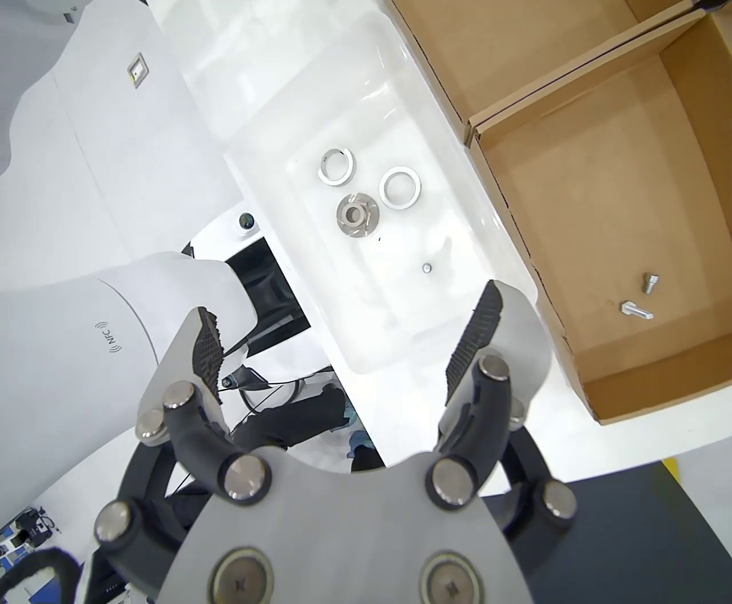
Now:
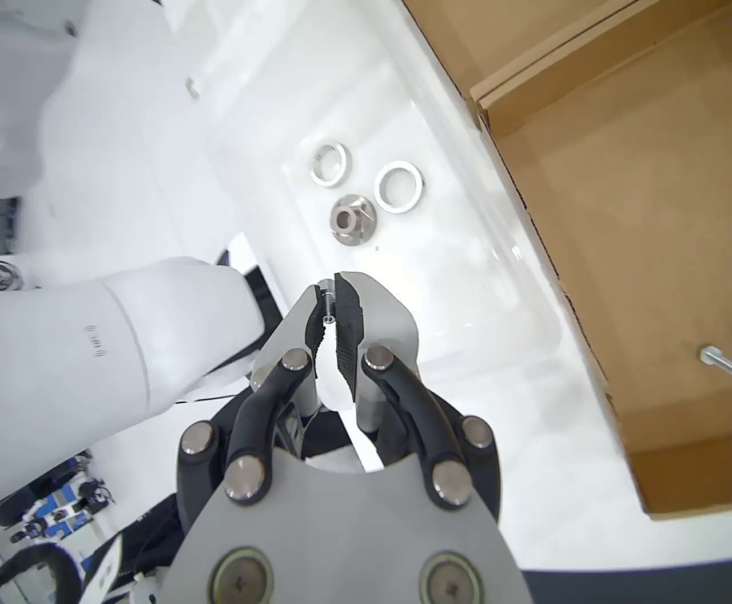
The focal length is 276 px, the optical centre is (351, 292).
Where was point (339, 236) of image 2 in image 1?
[346, 229]
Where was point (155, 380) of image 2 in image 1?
hidden
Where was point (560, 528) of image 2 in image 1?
hidden
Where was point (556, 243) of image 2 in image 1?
[522, 232]
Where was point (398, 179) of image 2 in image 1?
[399, 181]
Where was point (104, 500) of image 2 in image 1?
[46, 529]
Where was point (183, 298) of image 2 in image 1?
[185, 292]
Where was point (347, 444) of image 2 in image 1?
[330, 428]
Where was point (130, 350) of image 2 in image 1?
[141, 344]
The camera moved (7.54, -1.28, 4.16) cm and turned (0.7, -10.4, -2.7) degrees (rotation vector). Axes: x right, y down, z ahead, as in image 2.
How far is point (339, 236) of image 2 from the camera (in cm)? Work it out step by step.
Match in image 1: (346, 229)
Lens distortion: small
With the camera's turn undone = (346, 229) rotated by (-0.7, 10.4, 2.7) degrees = (399, 233)
Disparity in x = 399 - 339 = 60 px
Pixels from centre = 399 - 351 = 48 px
Depth = (focal length · move right - pixels from centre · move ahead) / disparity = (276 · 7.54 - 48 · 4.16) / 60 = (2081.04 - 199.68) / 60 = 1881.36 / 60 = 31.4 cm
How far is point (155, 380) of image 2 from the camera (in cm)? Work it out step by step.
Match in image 1: hidden, so can't triangulate
Depth ≈ 35.3 cm
